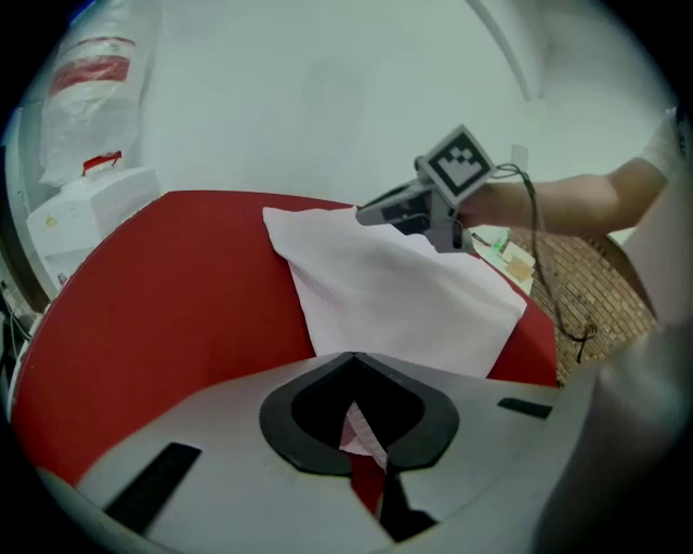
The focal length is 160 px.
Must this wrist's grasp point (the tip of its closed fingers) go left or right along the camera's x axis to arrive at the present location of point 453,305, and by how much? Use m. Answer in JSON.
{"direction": "right", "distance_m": 0.148}

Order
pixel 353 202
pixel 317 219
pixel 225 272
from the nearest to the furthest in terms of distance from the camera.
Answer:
pixel 225 272 → pixel 317 219 → pixel 353 202

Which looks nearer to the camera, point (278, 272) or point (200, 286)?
point (200, 286)

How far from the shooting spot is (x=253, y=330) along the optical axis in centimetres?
12.7

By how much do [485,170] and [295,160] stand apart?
52.1cm

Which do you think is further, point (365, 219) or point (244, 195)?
point (244, 195)

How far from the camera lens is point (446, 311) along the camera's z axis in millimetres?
210

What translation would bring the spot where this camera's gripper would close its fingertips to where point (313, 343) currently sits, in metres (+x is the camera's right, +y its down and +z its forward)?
(-0.040, 0.008, 0.026)

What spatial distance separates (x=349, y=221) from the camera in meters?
0.359

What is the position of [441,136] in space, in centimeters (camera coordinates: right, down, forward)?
(42.1, -63.9, 56.6)

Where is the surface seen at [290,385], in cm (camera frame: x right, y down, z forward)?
(-2.8, 5.3, 6.6)

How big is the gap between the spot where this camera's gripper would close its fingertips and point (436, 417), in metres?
0.071

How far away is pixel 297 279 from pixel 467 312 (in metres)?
0.253

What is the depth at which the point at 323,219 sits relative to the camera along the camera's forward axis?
0.336 meters

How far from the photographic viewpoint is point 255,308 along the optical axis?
0.474 feet

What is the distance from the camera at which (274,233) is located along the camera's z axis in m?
0.257

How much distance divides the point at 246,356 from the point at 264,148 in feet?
1.818

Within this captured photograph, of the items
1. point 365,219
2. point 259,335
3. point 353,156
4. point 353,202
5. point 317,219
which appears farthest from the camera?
point 353,202

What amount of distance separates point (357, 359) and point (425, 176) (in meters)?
0.214

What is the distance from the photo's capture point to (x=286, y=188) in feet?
1.616

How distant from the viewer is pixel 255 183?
437mm

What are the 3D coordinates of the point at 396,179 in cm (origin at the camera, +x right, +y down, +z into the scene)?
(20.1, -41.3, 63.6)

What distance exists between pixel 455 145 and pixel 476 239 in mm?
1287

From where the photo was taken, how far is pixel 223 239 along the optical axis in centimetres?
21.4

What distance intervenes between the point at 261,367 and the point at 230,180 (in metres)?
0.553

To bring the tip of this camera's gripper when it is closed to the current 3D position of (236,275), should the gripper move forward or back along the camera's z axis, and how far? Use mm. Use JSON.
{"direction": "forward", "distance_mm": 59}

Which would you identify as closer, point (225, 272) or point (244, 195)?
point (225, 272)
